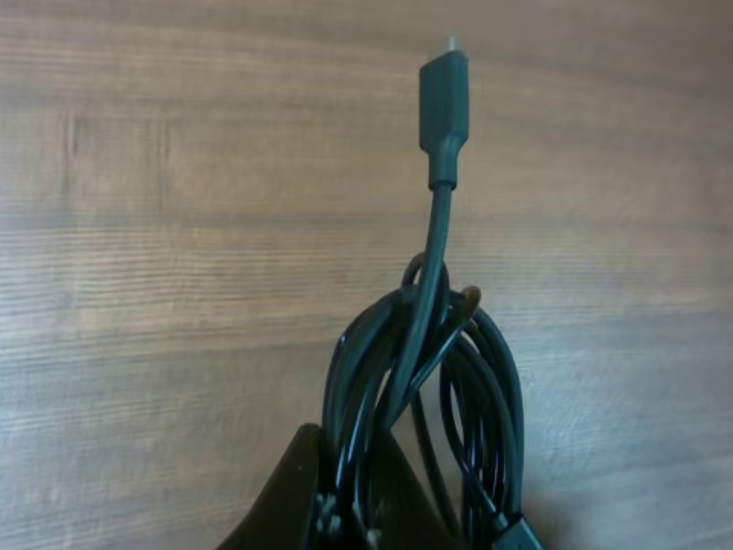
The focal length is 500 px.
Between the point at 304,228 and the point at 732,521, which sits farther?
the point at 732,521

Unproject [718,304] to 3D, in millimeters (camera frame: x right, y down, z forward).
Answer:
(219, 19, 314)

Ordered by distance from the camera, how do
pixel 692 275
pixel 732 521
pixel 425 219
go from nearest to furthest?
pixel 425 219, pixel 732 521, pixel 692 275

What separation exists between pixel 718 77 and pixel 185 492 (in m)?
0.442

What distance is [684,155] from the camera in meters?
0.337

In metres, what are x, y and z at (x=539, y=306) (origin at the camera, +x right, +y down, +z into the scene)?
(0.091, 0.017, 0.265)

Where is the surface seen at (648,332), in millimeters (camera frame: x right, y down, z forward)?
(161, 33, 288)

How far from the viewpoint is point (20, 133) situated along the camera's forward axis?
0.635 ft

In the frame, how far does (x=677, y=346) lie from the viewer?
294 mm

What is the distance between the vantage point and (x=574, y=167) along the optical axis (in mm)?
298

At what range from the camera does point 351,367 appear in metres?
0.095

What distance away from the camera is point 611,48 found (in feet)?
1.104

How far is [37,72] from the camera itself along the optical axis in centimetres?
20.1

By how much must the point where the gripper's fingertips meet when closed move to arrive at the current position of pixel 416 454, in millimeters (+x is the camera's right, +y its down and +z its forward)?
(27, 47, 128)

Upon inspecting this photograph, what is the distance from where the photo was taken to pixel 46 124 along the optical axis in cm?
19.8

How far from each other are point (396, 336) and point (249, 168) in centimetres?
15.0

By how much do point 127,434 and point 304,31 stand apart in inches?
8.15

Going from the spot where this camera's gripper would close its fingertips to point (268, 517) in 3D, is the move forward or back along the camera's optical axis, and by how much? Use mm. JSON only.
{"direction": "back", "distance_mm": 35}

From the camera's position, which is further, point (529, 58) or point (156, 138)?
point (529, 58)

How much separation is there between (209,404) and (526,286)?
0.168 meters

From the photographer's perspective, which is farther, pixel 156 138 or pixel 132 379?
pixel 156 138

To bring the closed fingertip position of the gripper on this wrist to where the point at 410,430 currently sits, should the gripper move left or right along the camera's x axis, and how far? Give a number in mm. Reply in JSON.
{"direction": "right", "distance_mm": 24}

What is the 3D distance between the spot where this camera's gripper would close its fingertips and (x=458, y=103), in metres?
0.078

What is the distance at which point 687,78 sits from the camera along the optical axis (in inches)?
14.12

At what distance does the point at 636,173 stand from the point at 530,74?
0.091 metres

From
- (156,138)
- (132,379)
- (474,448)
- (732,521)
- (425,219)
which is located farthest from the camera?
(732,521)

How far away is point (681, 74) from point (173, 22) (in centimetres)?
34.1
